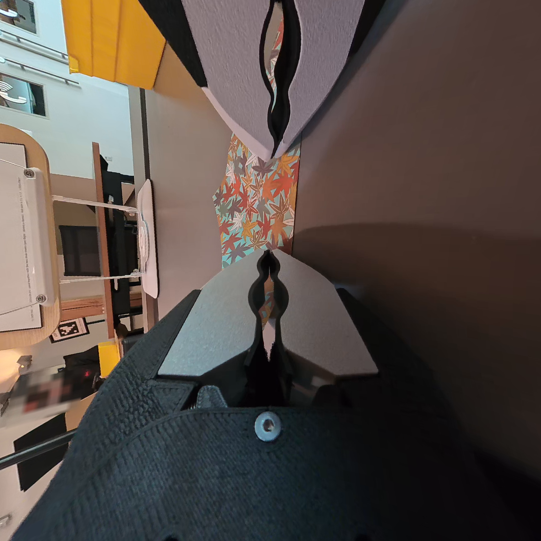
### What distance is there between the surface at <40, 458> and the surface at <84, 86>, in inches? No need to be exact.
193 in

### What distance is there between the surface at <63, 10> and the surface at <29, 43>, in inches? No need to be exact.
206 in

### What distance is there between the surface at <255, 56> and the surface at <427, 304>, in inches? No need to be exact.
4 in

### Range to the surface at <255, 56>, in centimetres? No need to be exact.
8 cm

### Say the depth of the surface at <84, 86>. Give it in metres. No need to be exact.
3.61 m

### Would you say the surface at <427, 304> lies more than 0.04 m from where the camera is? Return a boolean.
true

